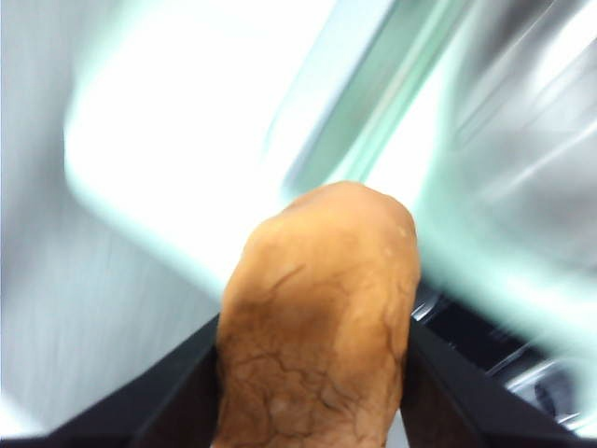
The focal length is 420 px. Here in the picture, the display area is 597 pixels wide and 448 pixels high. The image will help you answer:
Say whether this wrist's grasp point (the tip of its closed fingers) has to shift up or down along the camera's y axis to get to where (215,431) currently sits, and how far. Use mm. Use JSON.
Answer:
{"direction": "down", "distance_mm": 20}

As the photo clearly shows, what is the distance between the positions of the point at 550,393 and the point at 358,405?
18.4 centimetres

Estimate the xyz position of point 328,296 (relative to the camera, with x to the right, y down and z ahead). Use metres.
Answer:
(0.005, 0.015, 0.088)

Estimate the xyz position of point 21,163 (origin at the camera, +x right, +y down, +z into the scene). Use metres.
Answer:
(-0.257, -0.053, 0.382)

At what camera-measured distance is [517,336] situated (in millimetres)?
223

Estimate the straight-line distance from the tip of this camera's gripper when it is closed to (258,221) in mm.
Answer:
115

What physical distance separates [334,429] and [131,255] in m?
0.30

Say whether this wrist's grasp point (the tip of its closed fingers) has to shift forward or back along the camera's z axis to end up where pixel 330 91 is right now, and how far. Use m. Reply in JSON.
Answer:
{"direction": "forward", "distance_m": 0.066}

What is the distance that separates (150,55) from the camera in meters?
0.26

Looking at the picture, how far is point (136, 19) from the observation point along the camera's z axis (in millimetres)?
263

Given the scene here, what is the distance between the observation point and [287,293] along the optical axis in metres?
0.09

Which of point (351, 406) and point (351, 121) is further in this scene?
point (351, 121)

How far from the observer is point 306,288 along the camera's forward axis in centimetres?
8.9

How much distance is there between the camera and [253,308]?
89mm

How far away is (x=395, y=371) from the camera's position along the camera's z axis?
90mm

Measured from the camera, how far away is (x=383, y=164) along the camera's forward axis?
0.815ft

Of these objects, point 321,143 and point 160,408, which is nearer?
point 160,408

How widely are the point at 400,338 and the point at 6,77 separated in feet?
1.51

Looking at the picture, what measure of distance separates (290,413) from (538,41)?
0.21 meters

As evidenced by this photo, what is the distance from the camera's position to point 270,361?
0.285 feet

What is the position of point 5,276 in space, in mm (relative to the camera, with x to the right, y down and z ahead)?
(-267, 48, 374)

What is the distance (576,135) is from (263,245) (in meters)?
0.19

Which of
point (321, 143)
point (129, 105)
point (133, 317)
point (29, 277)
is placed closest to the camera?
point (321, 143)

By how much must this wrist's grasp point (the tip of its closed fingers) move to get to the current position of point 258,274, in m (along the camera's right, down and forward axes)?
(-0.011, -0.018, -0.032)

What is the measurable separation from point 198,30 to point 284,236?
206 mm

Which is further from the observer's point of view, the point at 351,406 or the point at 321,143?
the point at 321,143

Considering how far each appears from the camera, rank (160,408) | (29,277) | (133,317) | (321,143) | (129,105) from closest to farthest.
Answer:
(160,408) < (321,143) < (129,105) < (133,317) < (29,277)
